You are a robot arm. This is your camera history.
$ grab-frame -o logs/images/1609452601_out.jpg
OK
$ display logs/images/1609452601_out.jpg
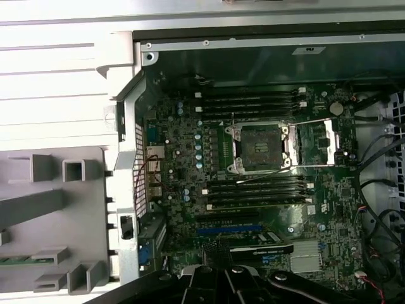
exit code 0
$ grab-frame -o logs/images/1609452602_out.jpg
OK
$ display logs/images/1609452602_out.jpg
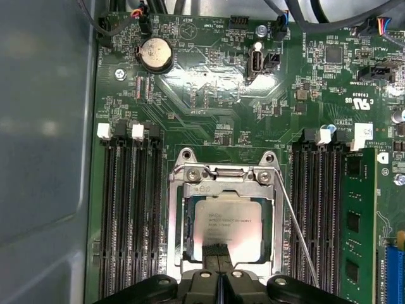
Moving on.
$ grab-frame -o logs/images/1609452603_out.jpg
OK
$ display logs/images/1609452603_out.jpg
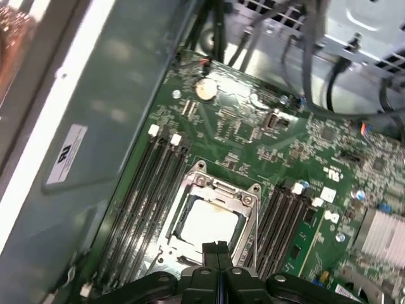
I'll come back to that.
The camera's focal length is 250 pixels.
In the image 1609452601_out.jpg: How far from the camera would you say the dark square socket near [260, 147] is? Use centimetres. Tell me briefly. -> Roughly 36.2 centimeters from the viewpoint.
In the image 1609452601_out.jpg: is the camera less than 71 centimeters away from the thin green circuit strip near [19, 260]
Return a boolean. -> true
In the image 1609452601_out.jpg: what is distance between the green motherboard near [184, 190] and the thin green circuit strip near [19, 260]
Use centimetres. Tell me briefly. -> Straight line: 25.5 centimeters.
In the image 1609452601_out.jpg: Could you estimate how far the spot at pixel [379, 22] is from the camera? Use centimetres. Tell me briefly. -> About 21.8 centimeters from the camera.
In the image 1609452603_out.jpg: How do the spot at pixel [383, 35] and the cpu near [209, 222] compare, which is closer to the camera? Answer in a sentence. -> I'd say the spot at pixel [383, 35].
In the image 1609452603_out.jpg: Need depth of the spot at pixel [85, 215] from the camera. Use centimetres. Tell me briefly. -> Close to 18.5 centimeters.
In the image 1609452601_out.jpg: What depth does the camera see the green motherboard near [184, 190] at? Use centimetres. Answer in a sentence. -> It's about 35.2 centimeters away.
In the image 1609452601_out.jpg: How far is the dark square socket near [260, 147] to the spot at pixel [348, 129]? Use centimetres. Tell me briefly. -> Straight line: 13.4 centimeters.
